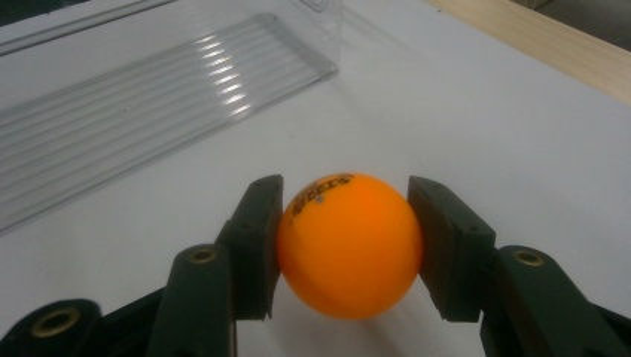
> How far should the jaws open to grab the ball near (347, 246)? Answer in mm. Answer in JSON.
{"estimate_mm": 35}
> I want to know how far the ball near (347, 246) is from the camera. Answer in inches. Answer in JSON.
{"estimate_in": 2.7}
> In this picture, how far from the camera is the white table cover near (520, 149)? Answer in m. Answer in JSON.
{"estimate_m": 0.174}
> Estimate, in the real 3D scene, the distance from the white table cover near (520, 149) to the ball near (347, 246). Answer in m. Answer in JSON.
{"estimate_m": 0.151}
